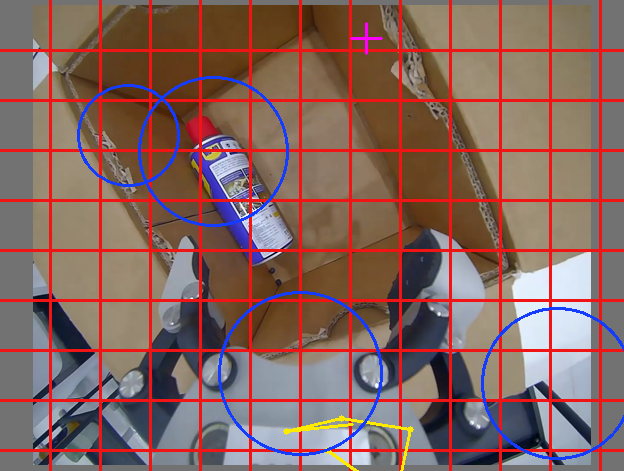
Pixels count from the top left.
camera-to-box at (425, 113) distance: 13.3 centimeters.
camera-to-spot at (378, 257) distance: 24.4 centimeters.
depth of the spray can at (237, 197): 23.9 centimeters.
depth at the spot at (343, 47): 20.2 centimeters.
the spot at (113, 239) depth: 16.1 centimeters.
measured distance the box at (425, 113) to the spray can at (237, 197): 19.5 centimeters.
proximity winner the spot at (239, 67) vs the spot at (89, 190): The spot at (89, 190).
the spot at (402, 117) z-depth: 16.5 centimeters.
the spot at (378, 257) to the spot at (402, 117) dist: 14.9 centimeters.
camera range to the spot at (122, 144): 17.7 centimeters.
